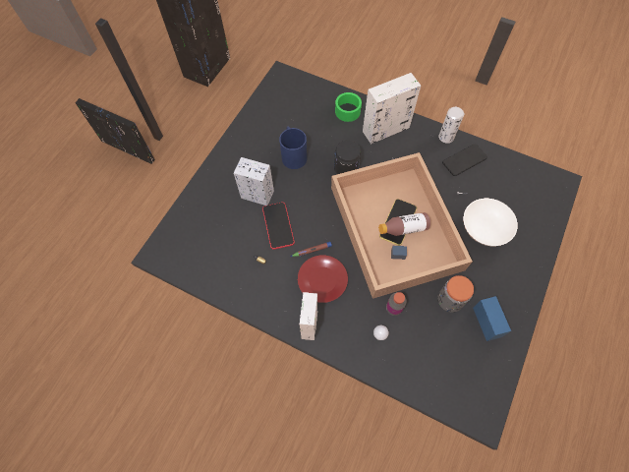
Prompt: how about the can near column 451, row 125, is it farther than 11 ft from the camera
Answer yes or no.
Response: no

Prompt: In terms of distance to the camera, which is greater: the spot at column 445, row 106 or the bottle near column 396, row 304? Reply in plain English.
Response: In this photo, of the spot at column 445, row 106 and the bottle near column 396, row 304, the more distant one is the spot at column 445, row 106.

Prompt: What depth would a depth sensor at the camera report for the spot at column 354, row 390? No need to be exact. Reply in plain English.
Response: The range from the camera to the spot at column 354, row 390 is 7 ft.

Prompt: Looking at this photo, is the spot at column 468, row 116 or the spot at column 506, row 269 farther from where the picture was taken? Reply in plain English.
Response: Measured from the camera, the farther of the spot at column 468, row 116 and the spot at column 506, row 269 is the spot at column 468, row 116.

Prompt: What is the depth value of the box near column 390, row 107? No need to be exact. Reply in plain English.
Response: The z-distance from the camera to the box near column 390, row 107 is 5 ft.

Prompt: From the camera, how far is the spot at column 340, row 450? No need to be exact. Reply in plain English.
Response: From the lens, the spot at column 340, row 450 is about 7 ft away.

